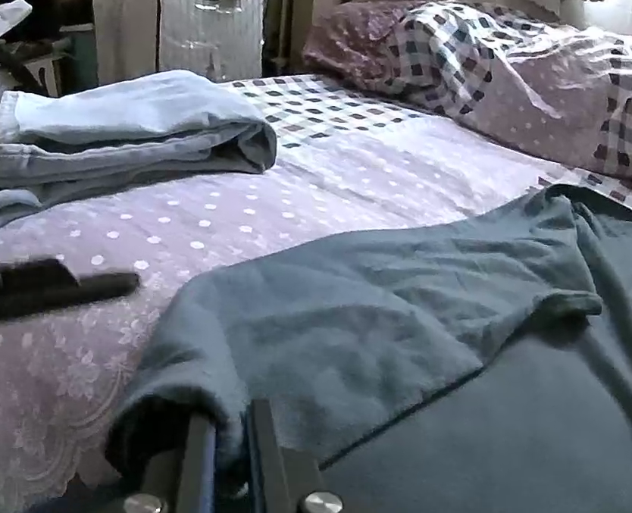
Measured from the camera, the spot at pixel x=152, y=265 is 26.8 centimeters away.
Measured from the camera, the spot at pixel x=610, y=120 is 64.7 centimeters away.
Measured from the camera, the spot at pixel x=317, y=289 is 26.8 centimeters away.
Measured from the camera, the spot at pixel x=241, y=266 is 27.6 centimeters away.
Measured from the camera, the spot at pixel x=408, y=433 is 18.8 centimeters away.
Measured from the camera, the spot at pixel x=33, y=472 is 18.1 centimeters away.
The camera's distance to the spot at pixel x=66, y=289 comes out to 13.4 centimeters.
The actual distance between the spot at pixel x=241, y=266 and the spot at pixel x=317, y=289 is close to 4.8 centimeters.
